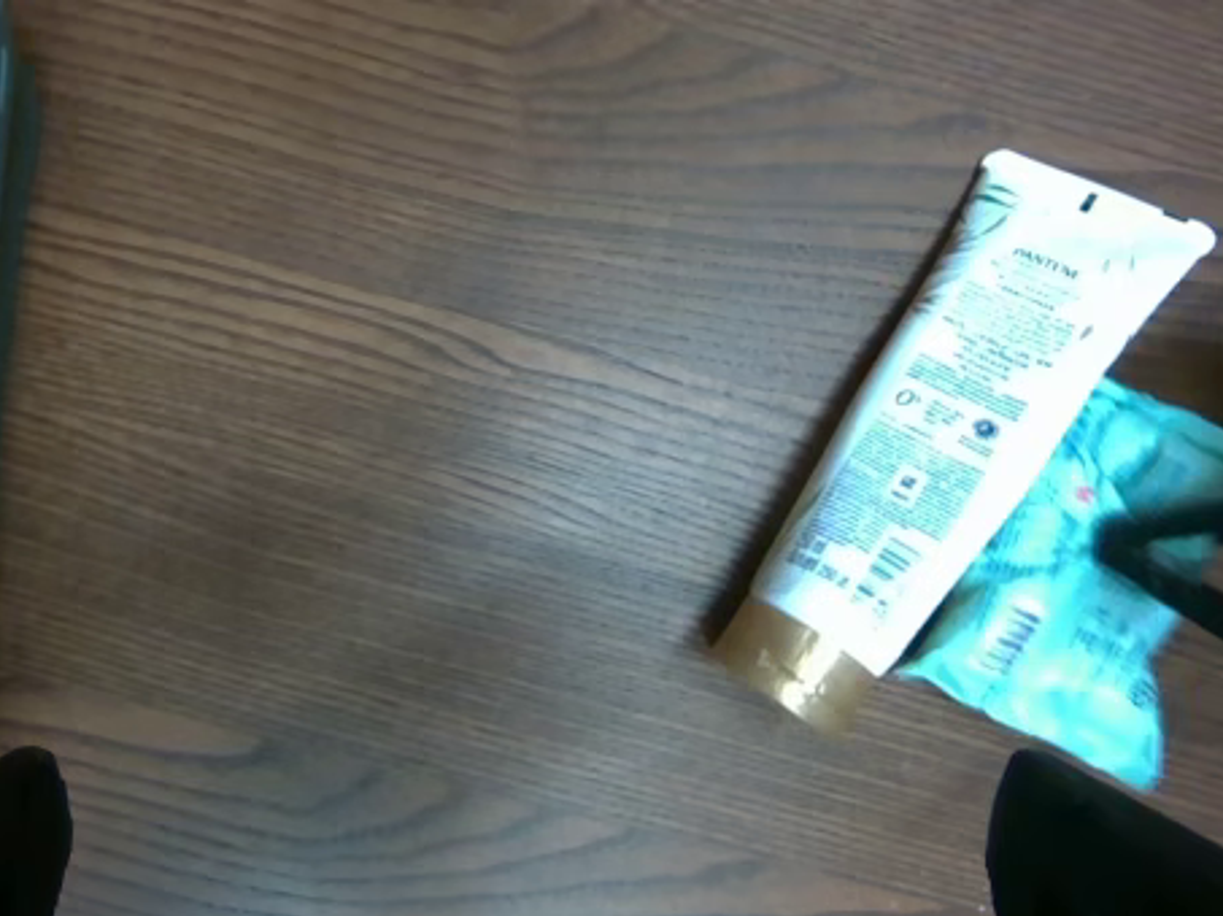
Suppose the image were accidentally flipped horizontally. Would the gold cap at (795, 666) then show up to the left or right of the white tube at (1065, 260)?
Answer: right
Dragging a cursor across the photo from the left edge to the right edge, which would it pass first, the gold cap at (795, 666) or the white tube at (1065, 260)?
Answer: the gold cap
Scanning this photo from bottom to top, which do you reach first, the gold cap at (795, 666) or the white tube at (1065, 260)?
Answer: the gold cap
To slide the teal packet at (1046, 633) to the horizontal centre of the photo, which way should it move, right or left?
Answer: left
